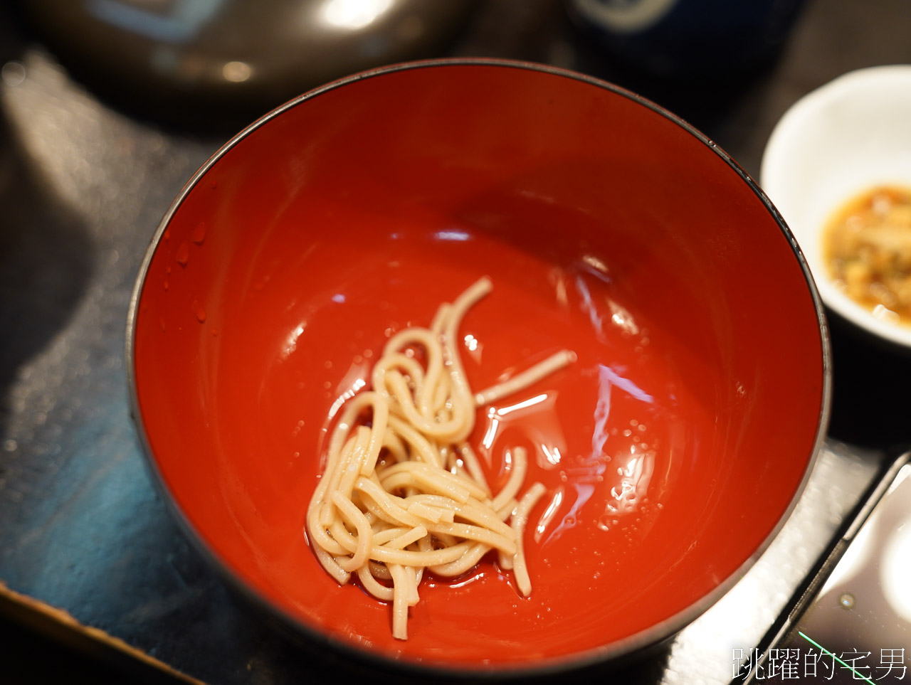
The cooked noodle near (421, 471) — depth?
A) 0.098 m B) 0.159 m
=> B
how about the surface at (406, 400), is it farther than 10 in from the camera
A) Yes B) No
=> B
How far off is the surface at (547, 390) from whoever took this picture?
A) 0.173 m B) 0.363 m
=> A
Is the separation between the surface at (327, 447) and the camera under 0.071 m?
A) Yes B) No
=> B
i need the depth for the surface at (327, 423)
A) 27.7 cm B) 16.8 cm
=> B
